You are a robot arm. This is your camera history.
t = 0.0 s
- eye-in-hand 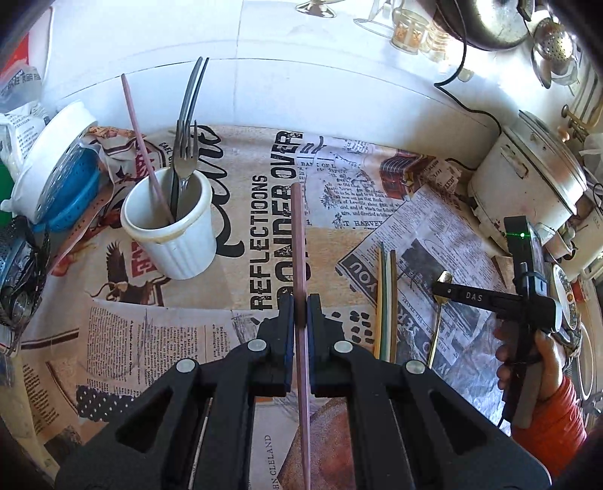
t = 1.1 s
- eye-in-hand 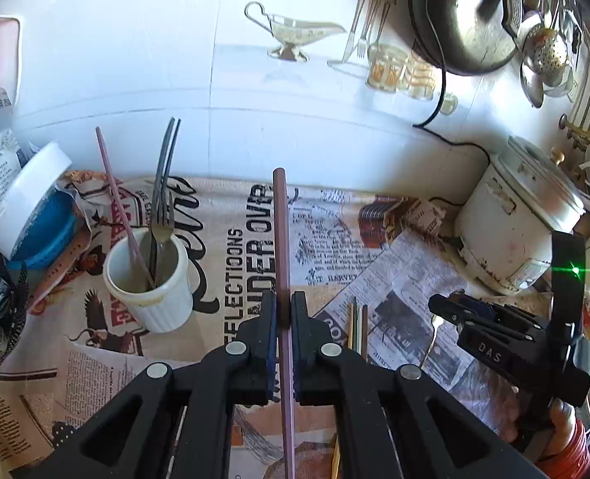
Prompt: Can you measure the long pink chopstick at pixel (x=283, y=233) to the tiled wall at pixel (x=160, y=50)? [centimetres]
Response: Approx. 30.9cm.

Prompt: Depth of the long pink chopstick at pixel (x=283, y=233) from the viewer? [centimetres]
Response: Approx. 13.7cm.

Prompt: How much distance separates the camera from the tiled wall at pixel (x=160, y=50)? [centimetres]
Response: Approx. 23.0cm.

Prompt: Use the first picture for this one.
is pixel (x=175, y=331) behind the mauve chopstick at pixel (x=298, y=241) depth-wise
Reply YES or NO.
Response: YES.

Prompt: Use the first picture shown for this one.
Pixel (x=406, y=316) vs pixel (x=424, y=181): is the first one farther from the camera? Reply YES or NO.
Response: NO.

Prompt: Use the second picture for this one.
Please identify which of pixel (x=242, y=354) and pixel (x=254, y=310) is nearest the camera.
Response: Pixel (x=242, y=354).

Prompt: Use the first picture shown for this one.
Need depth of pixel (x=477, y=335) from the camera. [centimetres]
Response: Approx. 25.4cm.

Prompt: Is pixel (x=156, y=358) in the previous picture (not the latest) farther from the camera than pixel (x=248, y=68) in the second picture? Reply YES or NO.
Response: NO.

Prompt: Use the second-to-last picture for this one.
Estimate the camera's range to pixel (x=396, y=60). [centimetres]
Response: Approx. 25.7cm.

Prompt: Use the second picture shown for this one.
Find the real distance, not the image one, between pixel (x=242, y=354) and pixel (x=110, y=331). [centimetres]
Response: Approx. 27.7cm.

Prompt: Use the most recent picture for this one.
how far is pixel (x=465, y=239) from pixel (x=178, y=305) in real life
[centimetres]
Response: Approx. 51.4cm.

